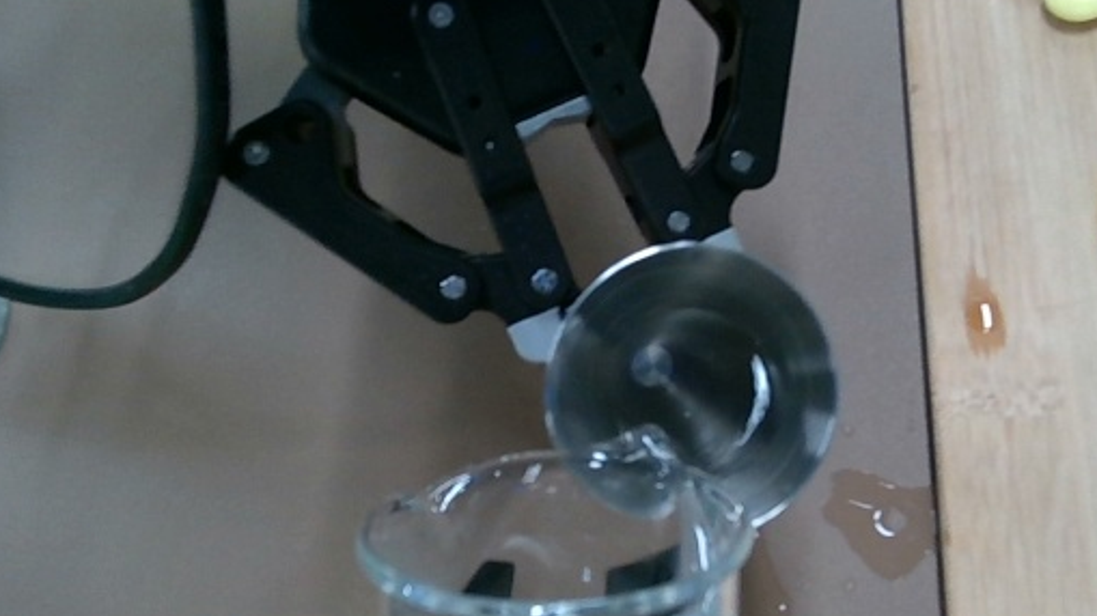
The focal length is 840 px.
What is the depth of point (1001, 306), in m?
0.25
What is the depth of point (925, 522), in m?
0.25
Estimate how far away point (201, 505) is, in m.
0.34
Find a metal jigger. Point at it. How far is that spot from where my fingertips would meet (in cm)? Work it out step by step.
Where the fingertips would meet: at (593, 610), depth ≈ 16.4 cm
Metal jigger: at (688, 345), depth ≈ 16.1 cm
Ahead = object depth - fingertip depth = 16.1 - 16.4 = -0.3 cm
Right of the fingertips ≈ 1.9 cm
Down from the fingertips ≈ -5.2 cm
Distance = √(ahead² + right² + down²) = √((-0.3)² + 1.9² + (-5.2)²) = 5.5 cm
